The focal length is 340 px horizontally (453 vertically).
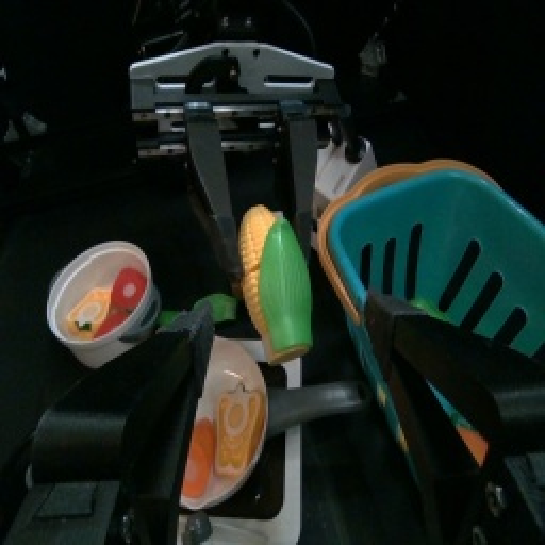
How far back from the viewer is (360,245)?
33.5 centimetres

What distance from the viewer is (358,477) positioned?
0.32 meters

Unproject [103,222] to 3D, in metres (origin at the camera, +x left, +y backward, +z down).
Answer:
(0.274, -0.540, -0.063)

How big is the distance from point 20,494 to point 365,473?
31.7cm

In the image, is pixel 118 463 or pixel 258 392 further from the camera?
pixel 258 392

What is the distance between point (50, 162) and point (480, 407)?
742mm

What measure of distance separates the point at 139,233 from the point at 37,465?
1.575ft

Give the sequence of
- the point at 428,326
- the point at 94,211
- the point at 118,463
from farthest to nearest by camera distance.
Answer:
the point at 94,211 → the point at 428,326 → the point at 118,463

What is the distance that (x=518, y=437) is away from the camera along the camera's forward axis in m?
0.07

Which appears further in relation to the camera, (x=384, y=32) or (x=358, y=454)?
(x=384, y=32)

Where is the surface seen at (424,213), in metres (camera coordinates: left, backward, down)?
(-0.157, -0.342, -0.046)

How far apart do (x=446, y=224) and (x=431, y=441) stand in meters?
0.28

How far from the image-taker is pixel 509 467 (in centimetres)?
7.0

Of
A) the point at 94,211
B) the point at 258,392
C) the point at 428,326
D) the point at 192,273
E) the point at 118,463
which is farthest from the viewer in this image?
the point at 94,211

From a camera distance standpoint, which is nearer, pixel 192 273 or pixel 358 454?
pixel 358 454

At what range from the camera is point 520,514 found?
0.07 meters

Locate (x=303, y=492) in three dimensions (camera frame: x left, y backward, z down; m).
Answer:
(-0.030, -0.312, 0.154)

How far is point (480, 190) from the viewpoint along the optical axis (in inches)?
12.48

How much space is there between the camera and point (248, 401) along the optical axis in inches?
11.44

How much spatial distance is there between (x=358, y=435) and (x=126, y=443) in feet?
1.01

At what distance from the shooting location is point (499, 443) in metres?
0.07

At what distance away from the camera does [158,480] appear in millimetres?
103

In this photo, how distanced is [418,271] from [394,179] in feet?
0.30
